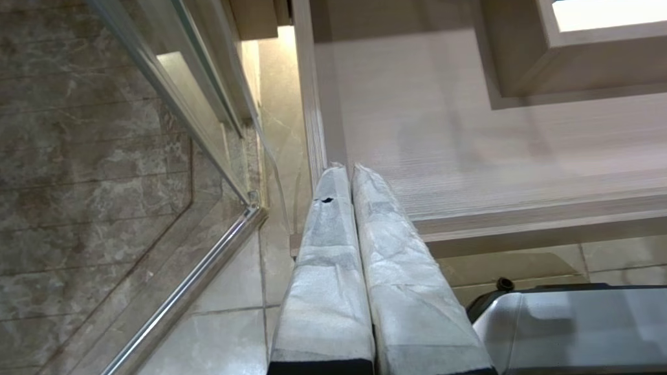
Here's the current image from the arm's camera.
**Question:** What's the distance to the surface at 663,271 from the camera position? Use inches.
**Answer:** 29.9 in

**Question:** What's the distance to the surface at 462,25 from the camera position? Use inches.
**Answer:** 23.0 in

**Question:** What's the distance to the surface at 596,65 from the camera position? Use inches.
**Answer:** 19.8 in

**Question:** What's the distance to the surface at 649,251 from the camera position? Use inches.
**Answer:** 30.2 in

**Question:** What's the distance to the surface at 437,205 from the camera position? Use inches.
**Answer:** 20.5 in

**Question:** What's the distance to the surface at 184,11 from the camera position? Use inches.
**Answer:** 16.7 in

